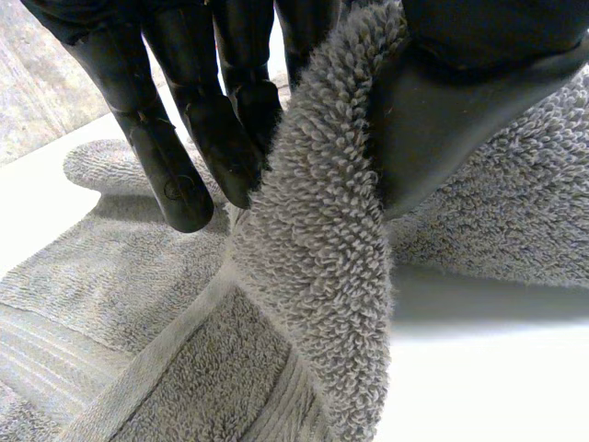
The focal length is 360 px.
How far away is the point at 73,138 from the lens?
0.61 meters

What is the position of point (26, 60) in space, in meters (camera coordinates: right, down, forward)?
(-0.434, -0.264, 0.578)

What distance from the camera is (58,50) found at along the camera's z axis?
1.995 ft

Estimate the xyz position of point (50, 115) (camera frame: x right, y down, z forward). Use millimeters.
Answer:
(-424, -188, 619)

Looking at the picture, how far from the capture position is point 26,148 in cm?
60.2

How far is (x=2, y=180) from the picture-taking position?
20.77 inches

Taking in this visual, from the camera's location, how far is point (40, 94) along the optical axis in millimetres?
601

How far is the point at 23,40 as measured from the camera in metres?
0.57

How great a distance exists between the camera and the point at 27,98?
23.23 inches

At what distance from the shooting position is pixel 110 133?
56.7cm

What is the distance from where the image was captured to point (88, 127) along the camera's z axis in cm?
63.6
